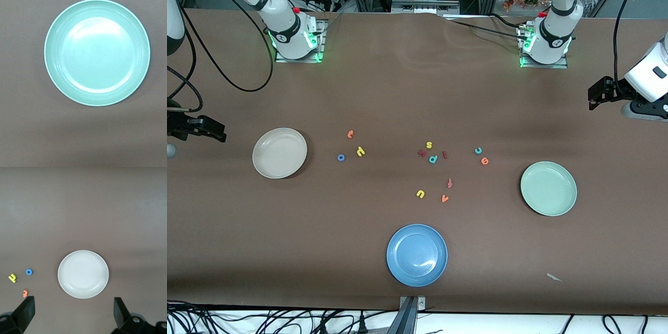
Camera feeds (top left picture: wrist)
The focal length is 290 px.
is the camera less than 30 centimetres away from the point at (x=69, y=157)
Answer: No
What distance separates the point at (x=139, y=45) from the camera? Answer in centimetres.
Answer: ~53.8 centimetres
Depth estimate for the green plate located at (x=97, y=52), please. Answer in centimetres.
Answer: ~55.5 centimetres
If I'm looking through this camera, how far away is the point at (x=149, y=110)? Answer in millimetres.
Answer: ~563 millimetres
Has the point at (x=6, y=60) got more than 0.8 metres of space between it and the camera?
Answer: No
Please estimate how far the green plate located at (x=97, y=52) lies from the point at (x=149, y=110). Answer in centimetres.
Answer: ~15.4 centimetres
